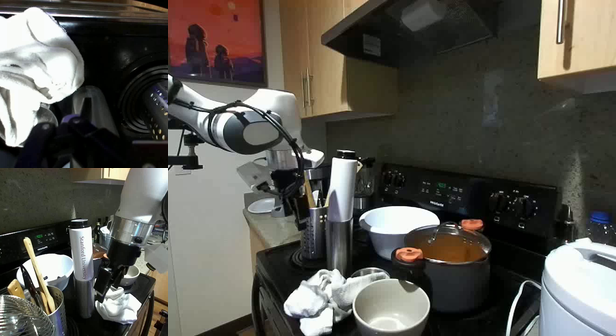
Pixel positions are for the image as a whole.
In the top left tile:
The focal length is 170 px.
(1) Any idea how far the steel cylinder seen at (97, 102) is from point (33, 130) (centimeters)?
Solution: They're about 21.0cm apart.
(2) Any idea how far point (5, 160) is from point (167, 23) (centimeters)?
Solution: They're about 42.4cm apart.
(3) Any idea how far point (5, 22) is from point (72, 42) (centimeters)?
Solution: They're about 9.9cm apart.
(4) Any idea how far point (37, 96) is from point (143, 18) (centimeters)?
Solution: They're about 23.8cm apart.
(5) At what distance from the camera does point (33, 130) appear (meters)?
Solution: Depth: 0.109m.
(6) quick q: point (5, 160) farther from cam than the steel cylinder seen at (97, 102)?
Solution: yes
